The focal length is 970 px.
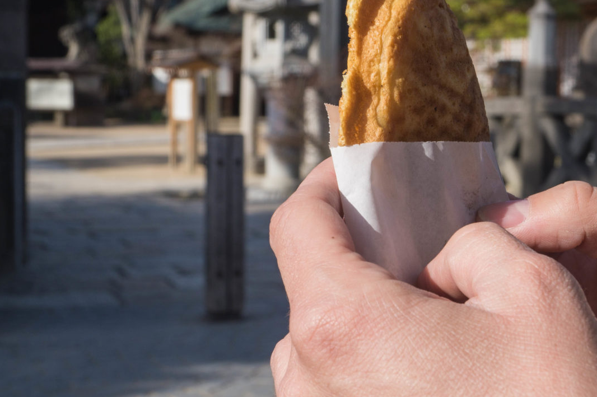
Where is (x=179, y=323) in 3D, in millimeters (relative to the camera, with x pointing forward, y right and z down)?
(5721, -693, 737)

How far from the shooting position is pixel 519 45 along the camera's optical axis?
68.9 feet

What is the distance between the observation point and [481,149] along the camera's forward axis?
117cm

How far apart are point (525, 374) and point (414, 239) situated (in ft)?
1.05

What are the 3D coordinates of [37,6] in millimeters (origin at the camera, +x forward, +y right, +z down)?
(27618, -7164, -5286)

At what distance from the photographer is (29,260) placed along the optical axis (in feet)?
25.2

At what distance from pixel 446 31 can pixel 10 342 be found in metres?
4.56

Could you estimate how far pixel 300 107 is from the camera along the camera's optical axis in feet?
38.0

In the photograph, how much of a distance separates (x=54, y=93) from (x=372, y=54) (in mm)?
23464

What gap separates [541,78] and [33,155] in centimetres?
985

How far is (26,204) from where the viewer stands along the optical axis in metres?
7.87

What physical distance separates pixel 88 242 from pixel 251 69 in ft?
17.0

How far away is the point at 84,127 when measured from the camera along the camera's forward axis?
23958 mm

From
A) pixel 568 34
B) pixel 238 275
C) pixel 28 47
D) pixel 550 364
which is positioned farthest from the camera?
pixel 28 47

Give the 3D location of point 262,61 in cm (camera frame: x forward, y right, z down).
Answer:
(1282, -45, -179)

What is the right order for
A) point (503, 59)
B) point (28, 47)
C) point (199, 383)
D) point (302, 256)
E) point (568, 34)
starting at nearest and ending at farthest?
point (302, 256)
point (199, 383)
point (503, 59)
point (568, 34)
point (28, 47)

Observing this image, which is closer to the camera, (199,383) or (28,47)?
(199,383)

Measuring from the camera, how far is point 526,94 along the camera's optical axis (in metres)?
10.6

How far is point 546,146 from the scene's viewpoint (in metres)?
10.5

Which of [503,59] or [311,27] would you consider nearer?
[311,27]

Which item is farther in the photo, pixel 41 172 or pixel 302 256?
pixel 41 172

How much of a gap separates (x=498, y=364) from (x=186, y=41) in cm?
2572

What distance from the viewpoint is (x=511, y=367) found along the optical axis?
0.82 metres
